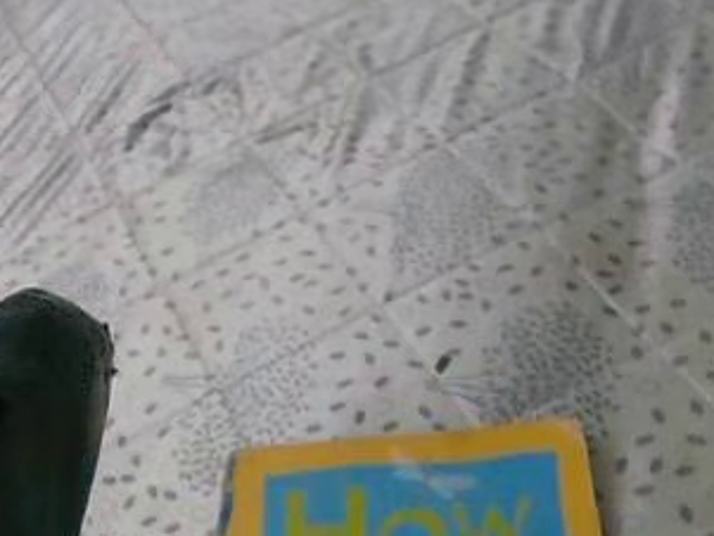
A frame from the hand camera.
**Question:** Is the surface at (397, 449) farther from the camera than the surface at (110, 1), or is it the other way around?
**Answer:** surface at (110, 1)

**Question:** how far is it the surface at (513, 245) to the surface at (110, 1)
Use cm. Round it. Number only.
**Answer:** 51

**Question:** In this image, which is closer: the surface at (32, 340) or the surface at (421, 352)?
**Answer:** surface at (32, 340)

